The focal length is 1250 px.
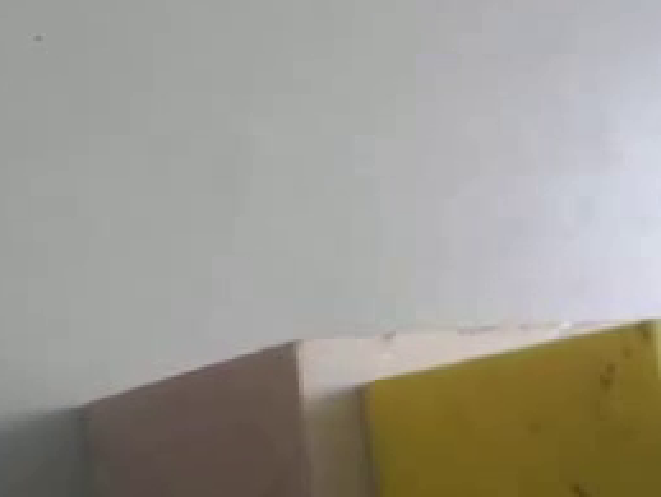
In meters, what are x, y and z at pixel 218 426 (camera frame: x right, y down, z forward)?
(-0.018, 0.030, 0.207)

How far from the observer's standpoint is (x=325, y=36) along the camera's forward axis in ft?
1.01

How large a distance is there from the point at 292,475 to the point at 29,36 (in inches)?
4.74

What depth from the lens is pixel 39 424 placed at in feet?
0.81

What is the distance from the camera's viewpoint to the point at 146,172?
0.893ft

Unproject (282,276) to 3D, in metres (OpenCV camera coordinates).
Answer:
(-0.011, 0.006, 0.286)

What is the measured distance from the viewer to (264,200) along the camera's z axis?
28.8 centimetres

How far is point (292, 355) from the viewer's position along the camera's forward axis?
7.47 inches

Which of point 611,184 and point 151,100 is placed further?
point 611,184

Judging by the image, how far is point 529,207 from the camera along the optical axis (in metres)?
0.34

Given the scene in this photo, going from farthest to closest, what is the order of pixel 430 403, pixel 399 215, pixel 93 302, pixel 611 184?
pixel 611 184 → pixel 399 215 → pixel 93 302 → pixel 430 403

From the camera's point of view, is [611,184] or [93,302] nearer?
[93,302]

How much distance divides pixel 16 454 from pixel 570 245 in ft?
0.54

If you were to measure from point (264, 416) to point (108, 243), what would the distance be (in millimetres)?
81

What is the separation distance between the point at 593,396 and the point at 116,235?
0.14m

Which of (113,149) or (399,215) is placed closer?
(113,149)

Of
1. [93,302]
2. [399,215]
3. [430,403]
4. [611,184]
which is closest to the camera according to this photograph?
[430,403]

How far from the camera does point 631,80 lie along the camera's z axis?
1.213 ft

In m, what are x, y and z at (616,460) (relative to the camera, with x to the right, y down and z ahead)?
(0.035, 0.026, 0.151)

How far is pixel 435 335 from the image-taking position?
0.671 feet

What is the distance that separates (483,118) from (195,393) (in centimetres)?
14.7

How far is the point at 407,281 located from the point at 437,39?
67 millimetres

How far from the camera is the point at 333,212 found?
29.8cm
